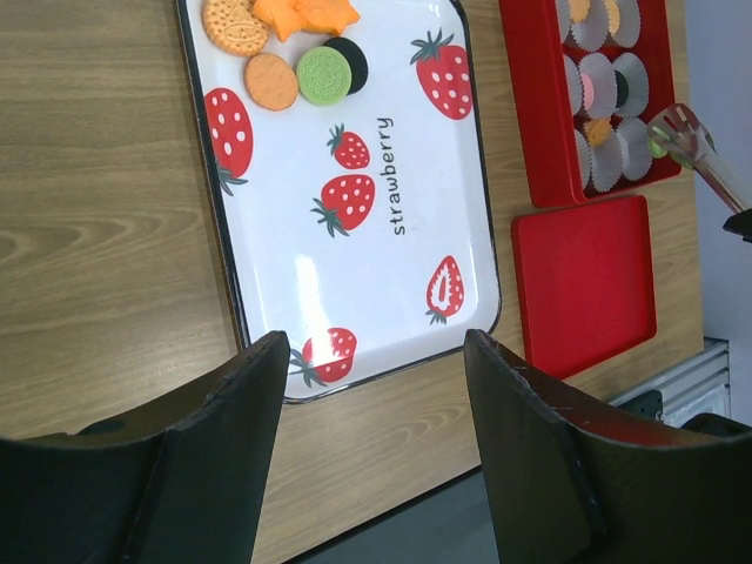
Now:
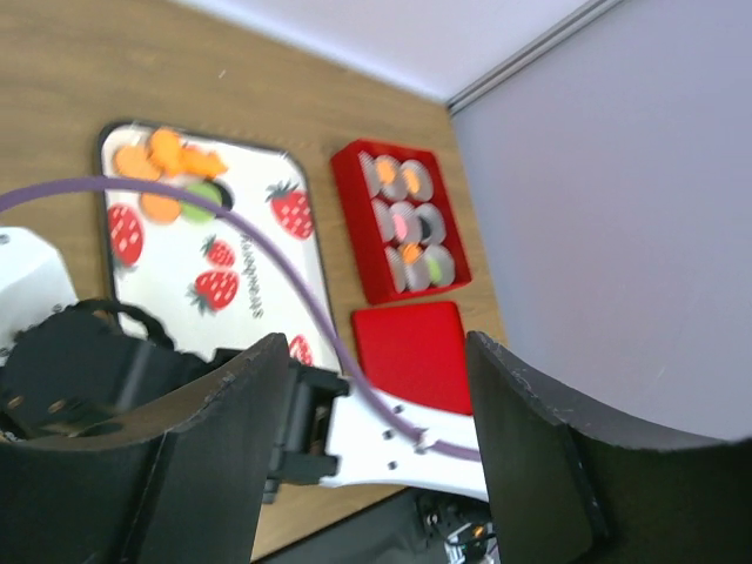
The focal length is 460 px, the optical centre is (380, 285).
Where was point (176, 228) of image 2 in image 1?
[294, 116]
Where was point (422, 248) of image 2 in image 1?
[615, 123]
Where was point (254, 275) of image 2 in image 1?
[396, 176]
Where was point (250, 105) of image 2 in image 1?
out of view
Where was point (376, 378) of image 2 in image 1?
[536, 306]
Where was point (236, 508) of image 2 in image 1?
on the gripper
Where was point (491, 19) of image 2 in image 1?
out of view
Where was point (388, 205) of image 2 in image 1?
[577, 57]
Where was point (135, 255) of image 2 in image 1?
[245, 160]
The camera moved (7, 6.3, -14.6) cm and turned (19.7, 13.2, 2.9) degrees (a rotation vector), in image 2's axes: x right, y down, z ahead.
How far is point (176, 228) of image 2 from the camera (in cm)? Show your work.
Match in image 1: (294, 116)
Lens distortion: small
Corrected for the turn = (294, 116) rotated by (-19.7, -13.2, -2.9) degrees = (181, 283)
Disparity in y = 283 − 228 = 55 px
Pixels from centre = 283 − 285 = -2 px
Depth = (focal length × move down − pixels from centre × move ahead) / disparity = (460 × 6.3 − (-2) × (-14.6)) / 55 = (2898 − 29.2) / 55 = 2868.8 / 55 = 52.2 cm
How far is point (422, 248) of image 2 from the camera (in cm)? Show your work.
Match in image 1: (615, 123)
Lens distortion: small
Corrected for the turn = (615, 123) rotated by (-19.7, -13.2, -2.9) degrees = (480, 286)
Disparity in x = 480 − 422 = 58 px
Pixels from centre = 480 − 380 = 100 px
Depth = (focal length × move right − pixels from centre × move ahead) / disparity = (460 × 7 − 100 × (-14.6)) / 58 = (3220 − (-1460)) / 58 = 4680 / 58 = 80.7 cm
